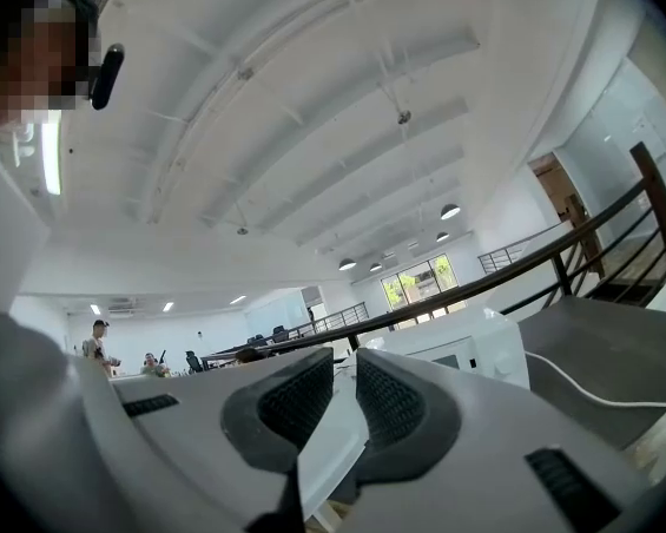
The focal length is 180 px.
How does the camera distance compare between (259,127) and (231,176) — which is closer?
(259,127)

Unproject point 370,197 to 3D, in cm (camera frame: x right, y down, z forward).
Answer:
(106.5, -196.8, 479.1)

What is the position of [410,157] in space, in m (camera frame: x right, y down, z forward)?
(1.836, -2.603, 3.606)

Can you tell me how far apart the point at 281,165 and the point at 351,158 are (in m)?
1.481

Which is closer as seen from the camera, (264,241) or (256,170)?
(256,170)

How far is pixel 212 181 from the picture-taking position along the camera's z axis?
2.715 meters

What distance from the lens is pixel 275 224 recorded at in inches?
178.13

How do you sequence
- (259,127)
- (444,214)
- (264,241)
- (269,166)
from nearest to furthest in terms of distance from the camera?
(259,127)
(269,166)
(444,214)
(264,241)

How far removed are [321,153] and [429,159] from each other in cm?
287.3

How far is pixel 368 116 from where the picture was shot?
247.5 cm

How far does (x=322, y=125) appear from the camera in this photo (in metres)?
2.305

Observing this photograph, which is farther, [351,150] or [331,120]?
[351,150]

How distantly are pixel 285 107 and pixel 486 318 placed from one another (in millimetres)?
3044

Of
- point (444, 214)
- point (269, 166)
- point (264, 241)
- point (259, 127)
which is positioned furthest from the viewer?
point (264, 241)

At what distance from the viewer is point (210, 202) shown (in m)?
3.166

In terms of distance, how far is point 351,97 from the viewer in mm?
1988

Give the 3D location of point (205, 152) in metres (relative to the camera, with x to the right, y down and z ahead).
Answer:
(-1.997, -1.745, 2.152)

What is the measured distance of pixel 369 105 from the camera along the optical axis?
226.8cm

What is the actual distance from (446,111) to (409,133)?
93.2 centimetres

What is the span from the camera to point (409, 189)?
4611mm

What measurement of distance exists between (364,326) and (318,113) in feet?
9.797

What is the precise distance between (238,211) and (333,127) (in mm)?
2653

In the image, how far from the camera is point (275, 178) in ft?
10.750
